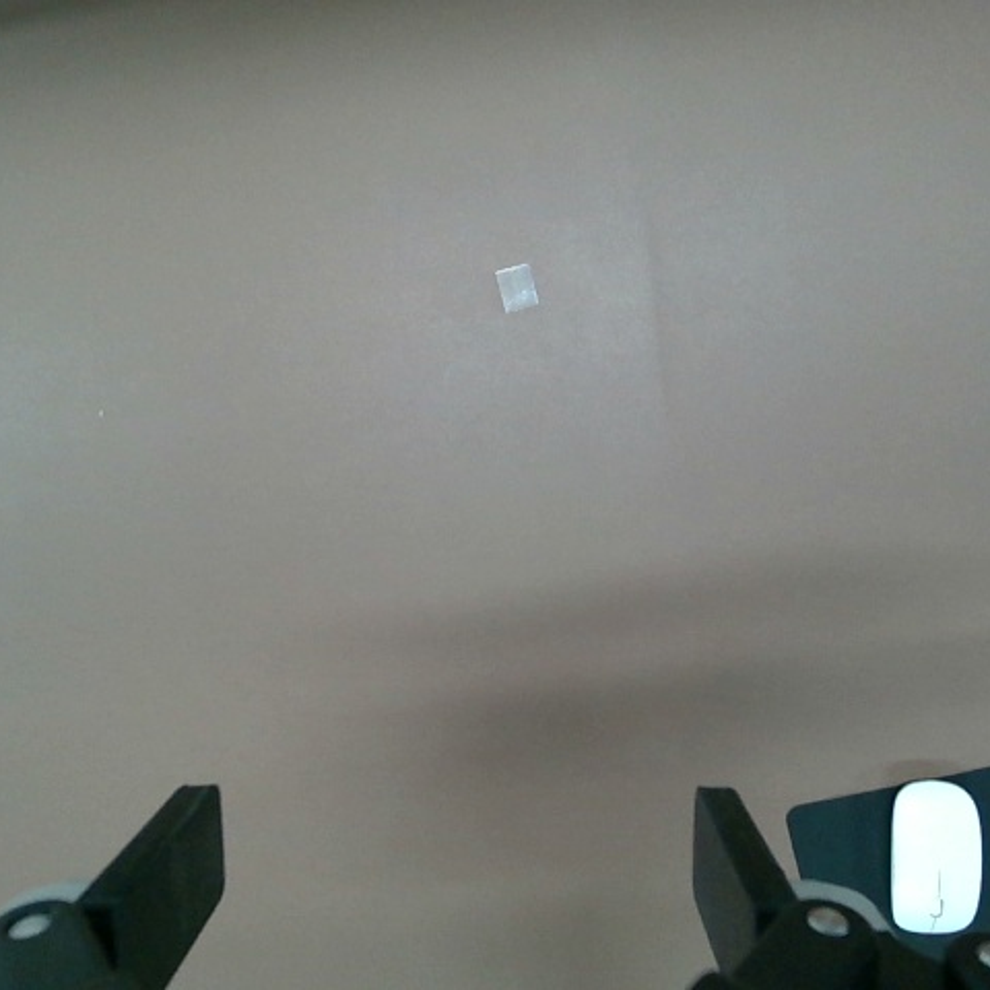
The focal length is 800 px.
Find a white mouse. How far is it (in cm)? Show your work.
Pixel: (937, 815)
Edge pixels: (936, 780), (936, 933)
Apparent span = 933 - 780 = 153 px
Physical span ≈ 10.5 cm
Depth = focal length · physical span / apparent span = 800 · 10.5 / 153 = 54.9 cm
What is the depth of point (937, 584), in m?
0.547
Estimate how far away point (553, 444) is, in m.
0.565
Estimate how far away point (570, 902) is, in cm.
60.1
